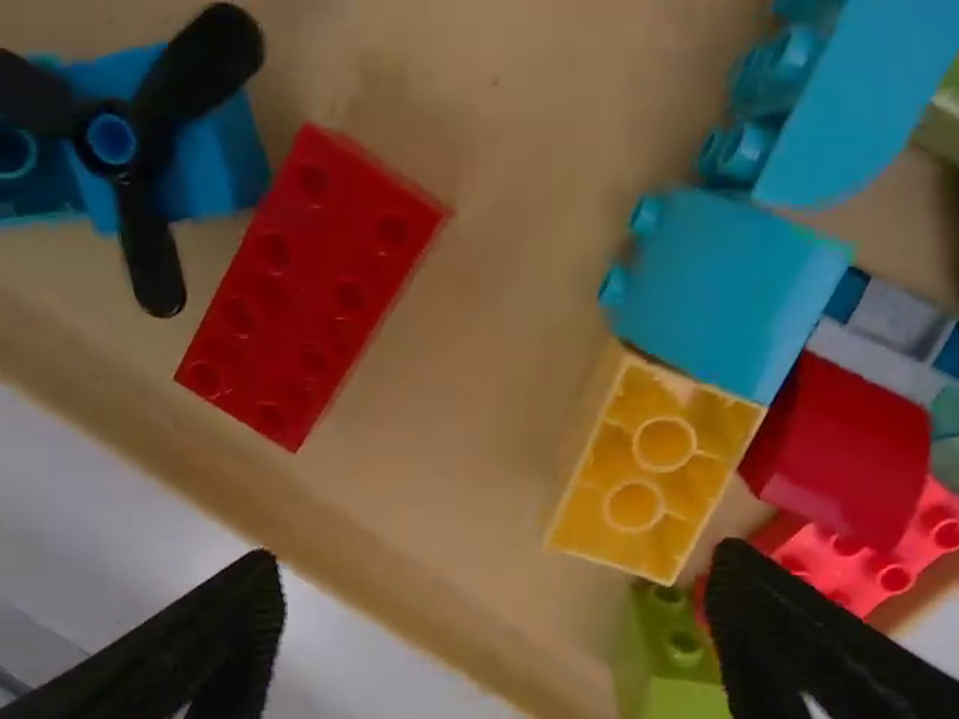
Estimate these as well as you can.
I need to move sideways to line up with the yellow block located at column 660, row 462, and the move is 0.037 m to the right.
Seen from the camera, the red block located at column 312, row 286 lies at a depth of 0.123 m.
Only counting the approach direction, the light green block located at column 669, row 652 is forward of the fingertip plane by 0.030 m.
To grasp the red block located at column 312, row 286, the jaws have to slide left.
Relative to where the jaws point in the wrist view, the red block located at column 312, row 286 is 0.033 m up.
The along-axis distance from the fingertips to the yellow block located at column 660, row 462 works out to 0.038 m.
